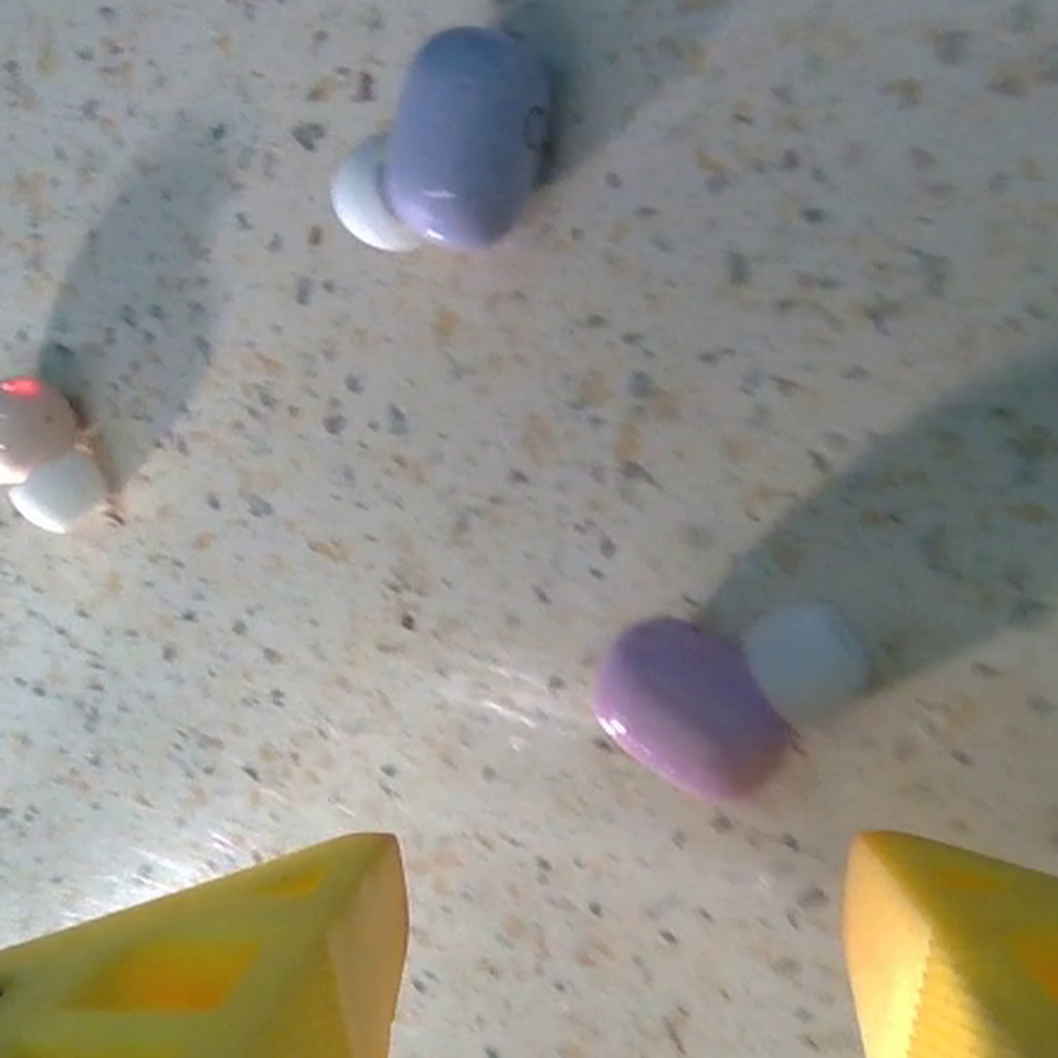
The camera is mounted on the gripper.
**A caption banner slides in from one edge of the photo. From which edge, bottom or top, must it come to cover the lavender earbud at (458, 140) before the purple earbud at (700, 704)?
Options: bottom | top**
top

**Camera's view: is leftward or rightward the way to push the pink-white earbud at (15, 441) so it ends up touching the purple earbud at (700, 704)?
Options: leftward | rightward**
rightward

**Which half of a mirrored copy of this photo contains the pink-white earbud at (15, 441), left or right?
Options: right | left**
right

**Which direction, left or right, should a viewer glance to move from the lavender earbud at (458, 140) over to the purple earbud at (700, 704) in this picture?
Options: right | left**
right

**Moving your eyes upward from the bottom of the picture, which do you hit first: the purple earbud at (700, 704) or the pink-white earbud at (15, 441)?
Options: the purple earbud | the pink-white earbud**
the purple earbud

